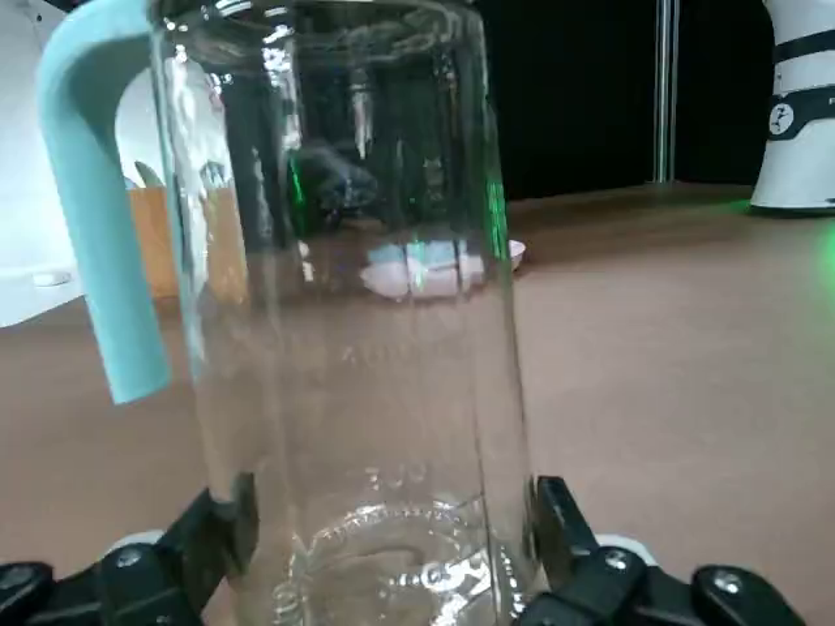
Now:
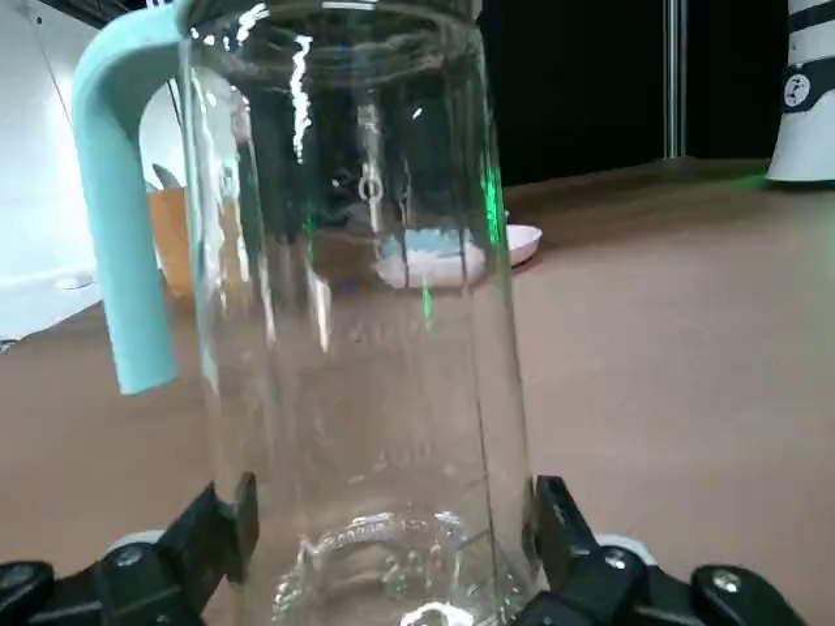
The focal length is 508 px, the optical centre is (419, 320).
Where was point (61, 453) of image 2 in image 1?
[18, 452]
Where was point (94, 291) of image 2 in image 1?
[73, 288]
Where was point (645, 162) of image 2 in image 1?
[634, 184]
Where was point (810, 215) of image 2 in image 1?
[793, 241]
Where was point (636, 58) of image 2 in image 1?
[628, 82]
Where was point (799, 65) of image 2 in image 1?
[783, 95]
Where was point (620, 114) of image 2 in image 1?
[611, 136]
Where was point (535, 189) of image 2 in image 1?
[525, 206]
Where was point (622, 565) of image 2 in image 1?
on the gripper
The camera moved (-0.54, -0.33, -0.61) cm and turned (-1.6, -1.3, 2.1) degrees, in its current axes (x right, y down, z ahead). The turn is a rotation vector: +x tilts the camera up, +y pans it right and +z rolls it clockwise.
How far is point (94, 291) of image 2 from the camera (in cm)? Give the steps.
Same point in image 1: (73, 288)
Lens distortion: small
Corrected for the turn = (73, 288) rotated by (1.6, 1.3, -2.1) degrees = (88, 287)
Parallax in x = 88 - 94 = -6 px, too small to triangulate
Estimated depth: about 81.1 cm
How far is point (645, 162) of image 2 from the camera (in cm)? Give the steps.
Same point in image 1: (634, 184)
Lens distortion: small
Corrected for the turn = (634, 184) rotated by (1.6, 1.3, -2.1) degrees = (644, 159)
Parallax in y = 159 - 162 = -3 px, too small to triangulate
Estimated depth: about 129.1 cm
